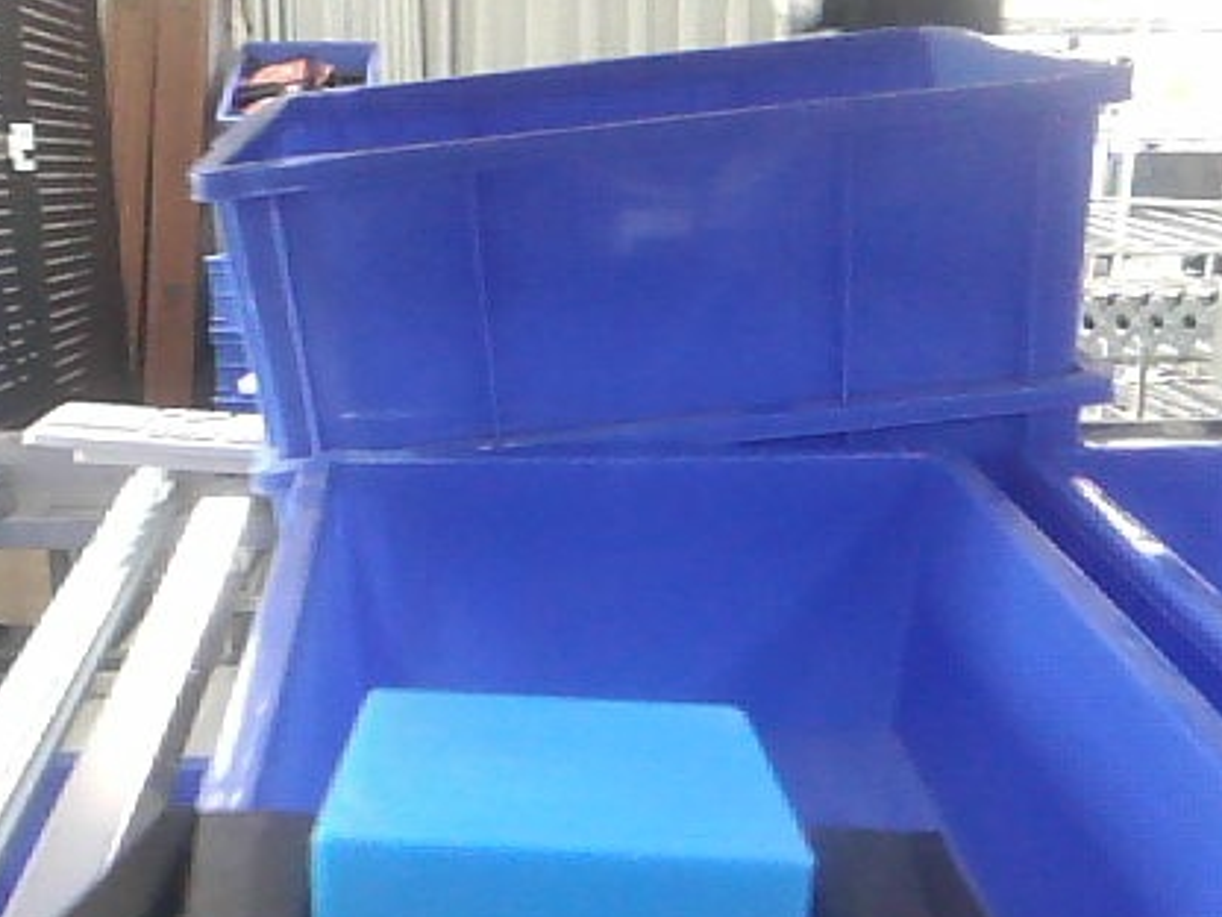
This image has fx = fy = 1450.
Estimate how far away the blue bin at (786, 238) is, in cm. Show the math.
True size: about 41.5 cm
Edge pixels: (241, 293), (1086, 208)
Size in the image = sqrt((1086 - 241)^2 + (293 - 208)^2) = 849 px
Distance = focal length * true size / size in the image = 1450 * 41.5 / 849 = 70.9 cm
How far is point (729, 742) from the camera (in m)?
0.118
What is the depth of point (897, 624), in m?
0.775
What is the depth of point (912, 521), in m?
0.754
